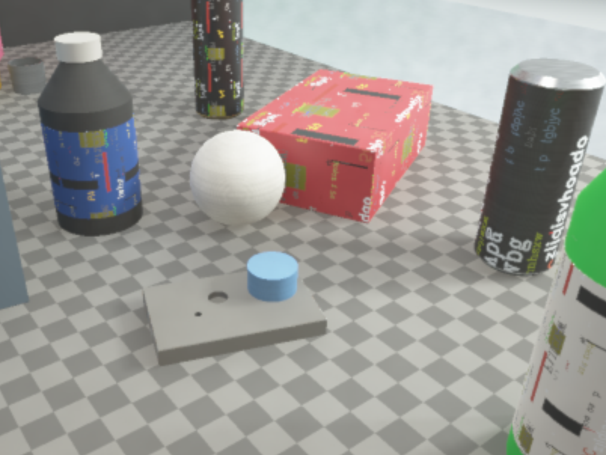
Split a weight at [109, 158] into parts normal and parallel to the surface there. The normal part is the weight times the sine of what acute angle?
approx. 0 deg
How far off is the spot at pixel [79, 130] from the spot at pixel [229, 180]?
approx. 107 millimetres
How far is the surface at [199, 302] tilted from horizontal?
approx. 1 deg
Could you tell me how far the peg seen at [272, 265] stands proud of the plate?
approx. 16 millimetres
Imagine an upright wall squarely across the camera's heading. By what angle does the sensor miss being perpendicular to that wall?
approx. 60 deg
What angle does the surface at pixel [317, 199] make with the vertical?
approx. 0 deg
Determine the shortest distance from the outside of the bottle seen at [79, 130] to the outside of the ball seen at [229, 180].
approx. 39 millimetres
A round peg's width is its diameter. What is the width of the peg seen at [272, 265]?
approx. 31 millimetres
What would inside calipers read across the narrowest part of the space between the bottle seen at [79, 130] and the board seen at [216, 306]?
approx. 91 millimetres
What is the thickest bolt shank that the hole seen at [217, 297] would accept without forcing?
approx. 12 millimetres
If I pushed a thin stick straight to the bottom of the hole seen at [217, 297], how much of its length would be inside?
approx. 4 millimetres
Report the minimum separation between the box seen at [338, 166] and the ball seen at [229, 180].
approx. 5 millimetres
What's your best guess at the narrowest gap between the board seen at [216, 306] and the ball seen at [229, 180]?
approx. 54 millimetres
